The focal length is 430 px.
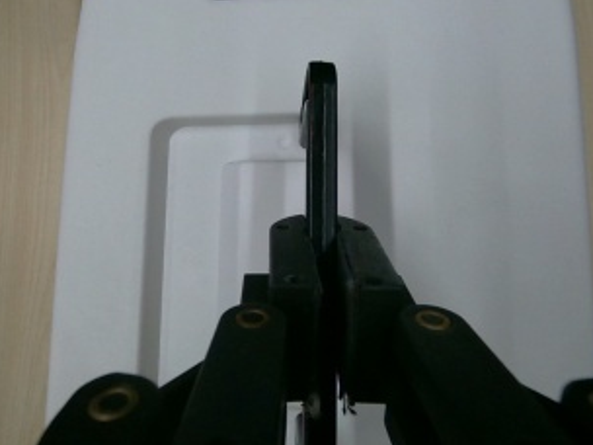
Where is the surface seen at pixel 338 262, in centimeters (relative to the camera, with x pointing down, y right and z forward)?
(0.8, 0.8, 8.7)

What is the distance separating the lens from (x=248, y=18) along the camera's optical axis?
13.9 centimetres

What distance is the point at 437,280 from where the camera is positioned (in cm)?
12.4

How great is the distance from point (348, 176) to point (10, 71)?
317 mm

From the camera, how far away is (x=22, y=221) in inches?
11.83

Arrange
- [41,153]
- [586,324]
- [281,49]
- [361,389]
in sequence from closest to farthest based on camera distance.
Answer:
[361,389] → [586,324] → [281,49] → [41,153]

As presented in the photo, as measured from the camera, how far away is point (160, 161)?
142 mm

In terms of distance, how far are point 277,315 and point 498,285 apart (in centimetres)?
7.6

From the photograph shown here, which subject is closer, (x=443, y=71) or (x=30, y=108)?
(x=443, y=71)

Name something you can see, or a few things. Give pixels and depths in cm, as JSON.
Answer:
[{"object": "handle", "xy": [320, 149], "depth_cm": 9.1}, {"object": "lid", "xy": [465, 178], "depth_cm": 12.5}]

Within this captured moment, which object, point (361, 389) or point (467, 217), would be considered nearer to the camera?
point (361, 389)

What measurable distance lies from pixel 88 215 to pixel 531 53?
0.473 ft

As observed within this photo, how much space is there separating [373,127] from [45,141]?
0.277 meters

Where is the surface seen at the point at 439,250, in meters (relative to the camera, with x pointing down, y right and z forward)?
(0.008, 0.041, 0.125)

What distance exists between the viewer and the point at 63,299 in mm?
132

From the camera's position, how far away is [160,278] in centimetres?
13.7

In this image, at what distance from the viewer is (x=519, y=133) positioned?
12.2 centimetres

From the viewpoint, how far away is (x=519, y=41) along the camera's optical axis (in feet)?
0.406
